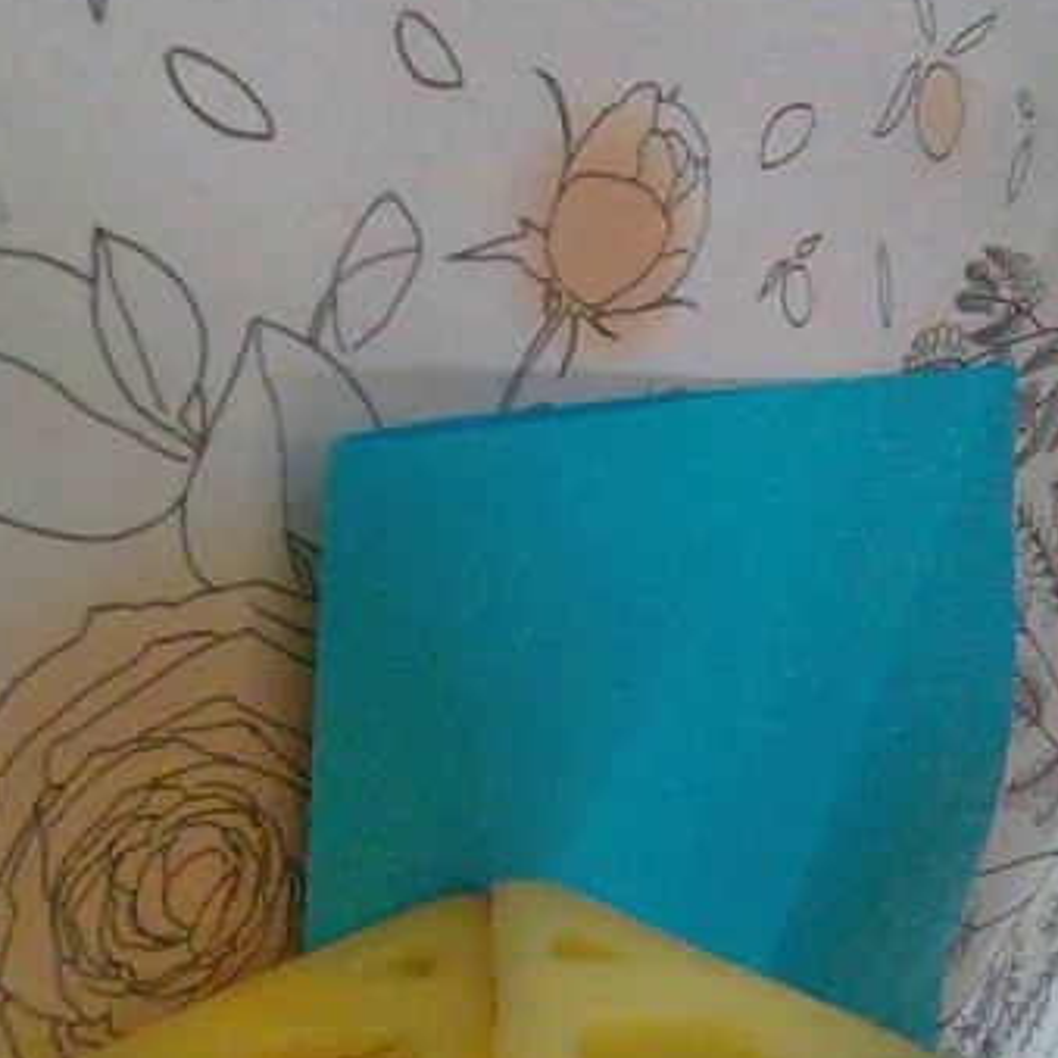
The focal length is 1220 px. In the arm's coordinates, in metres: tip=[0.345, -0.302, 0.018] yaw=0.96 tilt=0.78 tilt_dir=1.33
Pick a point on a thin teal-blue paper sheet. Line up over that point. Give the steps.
Thin teal-blue paper sheet: at (666, 656)
Where the gripper would land: (478, 939)
Offset right in the picture ≈ 0.019 m
Offset up in the picture ≈ 0.020 m
Picture right, in the arm's axes = (cos(yaw), sin(yaw)) = (cos(0.96), sin(0.96)) = (0.574, 0.819)
Picture up, in the arm's axes = (-sin(yaw), cos(yaw)) = (-0.819, 0.574)
Move = offset right × picture right + offset up × picture up = 0.019 × (0.574, 0.819) + 0.020 × (-0.819, 0.574) = (-0.005, 0.027) m
Goal = tip + move = (0.345, -0.302) + (-0.005, 0.027) = (0.340, -0.275) m
Length of the move = √((-0.005)² + 0.027²) = 0.027 m
Lined up to begin with (within 0.02 m)? 0.027 ≥ 0.02, so no
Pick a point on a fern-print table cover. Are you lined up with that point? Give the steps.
Fern-print table cover: at (1, 145)
Where the gripper would land: (478, 939)
Offset right in the picture ≈ -0.033 m
Offset up in the picture ≈ 0.059 m
Picture right, in the arm's axes = (cos(yaw), sin(yaw)) = (cos(0.96), sin(0.96)) = (0.574, 0.819)
Picture up, in the arm's axes = (-sin(yaw), cos(yaw)) = (-0.819, 0.574)
Move = offset right × picture right + offset up × picture up = -0.033 × (0.574, 0.819) + 0.059 × (-0.819, 0.574) = (-0.067, 0.007) m
Goal = tip + move = (0.345, -0.302) + (-0.067, 0.007) = (0.278, -0.295) m
Length of the move = √((-0.067)² + 0.007²) = 0.067 m
Lined up (within 0.02 m)? 0.067 ≥ 0.02, so no
